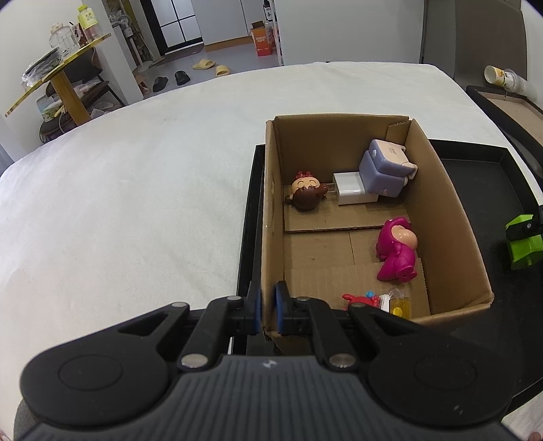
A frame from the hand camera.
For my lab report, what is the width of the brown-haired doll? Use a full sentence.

From the image, the width of the brown-haired doll is estimated at 35 millimeters.

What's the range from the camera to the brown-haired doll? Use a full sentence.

Judging by eye, the brown-haired doll is 256 millimeters from the camera.

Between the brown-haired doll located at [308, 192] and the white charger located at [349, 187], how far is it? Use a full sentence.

In the real scene, the white charger located at [349, 187] and the brown-haired doll located at [308, 192] are separated by 46 millimeters, point to point.

